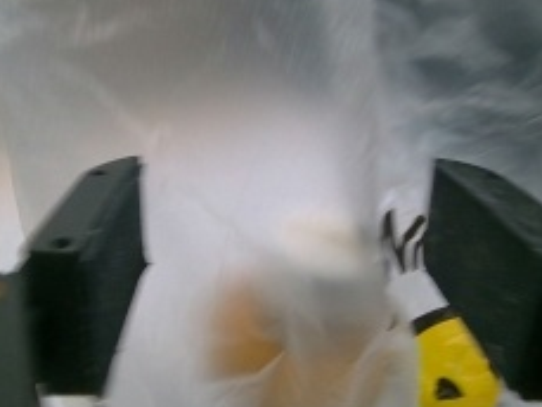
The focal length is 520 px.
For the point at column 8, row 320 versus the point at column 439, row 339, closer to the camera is the point at column 8, row 320.
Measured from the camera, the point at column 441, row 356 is 198mm away.
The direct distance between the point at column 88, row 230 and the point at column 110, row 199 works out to 11mm.
